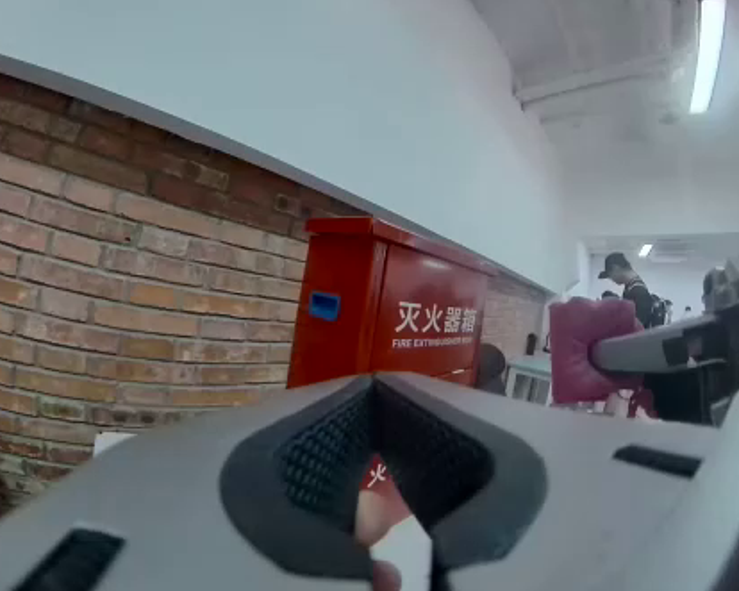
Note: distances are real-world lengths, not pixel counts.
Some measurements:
Point (318, 222) and point (409, 409) sit about 386 mm from each other.
The range from the camera to point (318, 222) is 432 mm.
Looking at point (557, 234) and point (409, 409), the camera sits closer to point (409, 409).
In this image, the depth of point (538, 290) is roughly 2608 mm.
Point (199, 13) appears at a camera distance of 299 mm.
